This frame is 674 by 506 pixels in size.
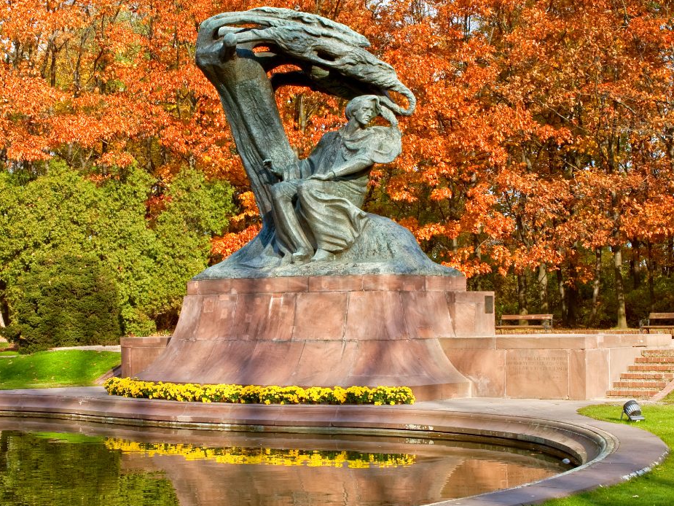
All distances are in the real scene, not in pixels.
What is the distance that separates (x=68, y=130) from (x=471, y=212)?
14.3m

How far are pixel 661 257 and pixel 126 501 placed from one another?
40.5 metres

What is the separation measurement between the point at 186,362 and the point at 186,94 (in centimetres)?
2136

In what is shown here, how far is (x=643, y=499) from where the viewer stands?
10.8 meters

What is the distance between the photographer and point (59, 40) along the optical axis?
142 ft

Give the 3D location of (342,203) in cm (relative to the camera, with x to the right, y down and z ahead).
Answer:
(11, -105, 2397)

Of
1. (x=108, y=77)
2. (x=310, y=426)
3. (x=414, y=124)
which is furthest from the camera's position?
(x=108, y=77)

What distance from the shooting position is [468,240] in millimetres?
45476

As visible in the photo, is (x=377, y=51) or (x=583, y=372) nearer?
(x=583, y=372)

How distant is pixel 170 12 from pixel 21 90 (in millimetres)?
6879

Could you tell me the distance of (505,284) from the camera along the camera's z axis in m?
53.2

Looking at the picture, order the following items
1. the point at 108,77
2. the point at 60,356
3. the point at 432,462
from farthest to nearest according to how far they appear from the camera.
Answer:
the point at 108,77 > the point at 60,356 > the point at 432,462

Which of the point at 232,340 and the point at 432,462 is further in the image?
the point at 232,340

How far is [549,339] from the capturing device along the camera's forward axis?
2342cm

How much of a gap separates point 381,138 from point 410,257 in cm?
266

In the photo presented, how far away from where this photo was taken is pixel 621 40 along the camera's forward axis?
38267 millimetres

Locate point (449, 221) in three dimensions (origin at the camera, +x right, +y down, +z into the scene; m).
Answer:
(3.82, -1.08, 38.91)

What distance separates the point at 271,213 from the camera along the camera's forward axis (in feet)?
82.5

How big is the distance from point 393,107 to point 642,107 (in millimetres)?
15701

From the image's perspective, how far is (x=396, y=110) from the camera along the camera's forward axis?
2501cm

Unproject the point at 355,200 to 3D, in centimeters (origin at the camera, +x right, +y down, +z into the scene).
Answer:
(40, -116, 2467)

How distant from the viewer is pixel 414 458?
51.4 ft

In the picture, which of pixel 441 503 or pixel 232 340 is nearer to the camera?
pixel 441 503
